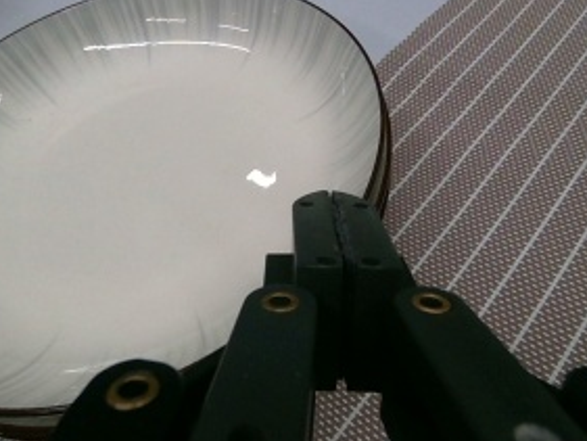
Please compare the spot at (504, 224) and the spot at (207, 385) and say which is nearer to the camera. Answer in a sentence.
That's the spot at (207, 385).
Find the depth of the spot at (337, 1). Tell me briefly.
About 26.1 cm.
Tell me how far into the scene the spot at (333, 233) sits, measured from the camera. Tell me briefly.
9.1 cm or so.
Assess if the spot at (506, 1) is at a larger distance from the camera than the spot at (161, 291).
Yes
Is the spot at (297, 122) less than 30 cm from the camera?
Yes
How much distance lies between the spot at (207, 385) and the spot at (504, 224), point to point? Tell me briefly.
Straight line: 13.3 cm.
